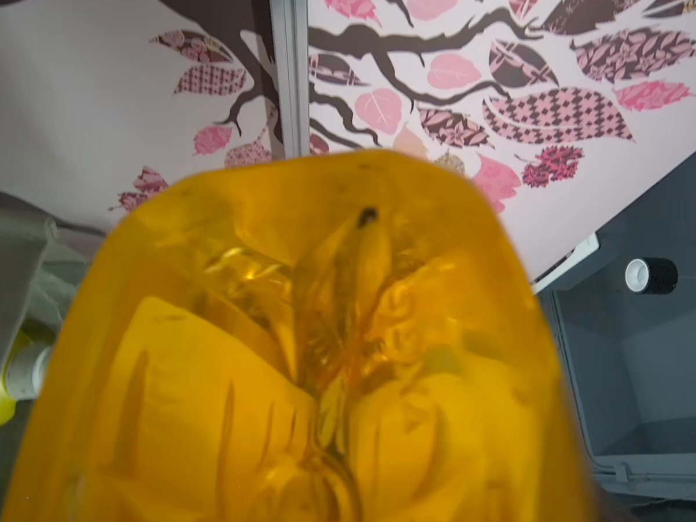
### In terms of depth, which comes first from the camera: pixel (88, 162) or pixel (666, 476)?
pixel (88, 162)

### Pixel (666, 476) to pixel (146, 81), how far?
111.4 inches

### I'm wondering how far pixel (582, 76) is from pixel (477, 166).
6.2 inches

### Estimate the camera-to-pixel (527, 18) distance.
14.1 inches

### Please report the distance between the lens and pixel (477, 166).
21.0 inches

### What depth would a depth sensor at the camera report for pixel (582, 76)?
16.1 inches

